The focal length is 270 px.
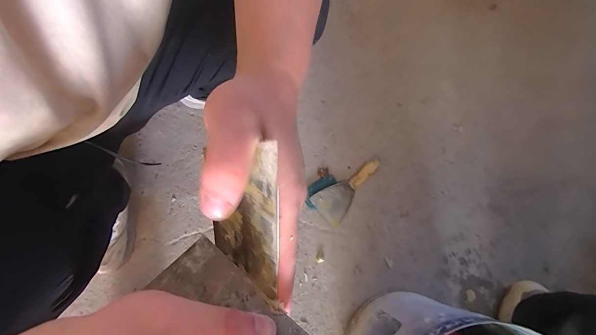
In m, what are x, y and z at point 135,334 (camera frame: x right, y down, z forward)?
(-0.083, 0.085, 0.139)

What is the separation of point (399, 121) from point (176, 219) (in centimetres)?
65.1

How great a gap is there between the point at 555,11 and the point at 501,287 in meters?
0.81

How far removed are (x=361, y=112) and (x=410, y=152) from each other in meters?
0.17

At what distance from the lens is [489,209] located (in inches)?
26.87

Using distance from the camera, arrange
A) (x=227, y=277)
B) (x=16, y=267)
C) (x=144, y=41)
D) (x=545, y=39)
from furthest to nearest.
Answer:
(x=545, y=39) > (x=16, y=267) > (x=144, y=41) > (x=227, y=277)

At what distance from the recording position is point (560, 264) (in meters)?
0.64

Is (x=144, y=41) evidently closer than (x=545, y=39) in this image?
Yes

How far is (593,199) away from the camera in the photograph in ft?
2.20

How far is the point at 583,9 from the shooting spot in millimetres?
822

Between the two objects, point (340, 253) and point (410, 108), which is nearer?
point (340, 253)

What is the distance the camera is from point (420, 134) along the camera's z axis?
0.75 m

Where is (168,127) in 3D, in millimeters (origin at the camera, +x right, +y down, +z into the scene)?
(-363, -113, 765)

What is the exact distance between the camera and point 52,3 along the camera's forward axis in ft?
0.58

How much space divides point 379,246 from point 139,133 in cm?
70.3

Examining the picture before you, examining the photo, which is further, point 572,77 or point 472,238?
point 572,77

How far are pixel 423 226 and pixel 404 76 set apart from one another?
42.8cm

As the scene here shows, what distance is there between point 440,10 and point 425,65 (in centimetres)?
17.2

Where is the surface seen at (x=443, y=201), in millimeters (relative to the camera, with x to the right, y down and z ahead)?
(369, 87, 694)

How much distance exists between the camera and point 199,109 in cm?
77.4

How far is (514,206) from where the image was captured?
67.9 cm

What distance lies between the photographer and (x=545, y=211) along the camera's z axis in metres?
0.67

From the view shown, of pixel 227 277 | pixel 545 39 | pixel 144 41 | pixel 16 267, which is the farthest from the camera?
pixel 545 39
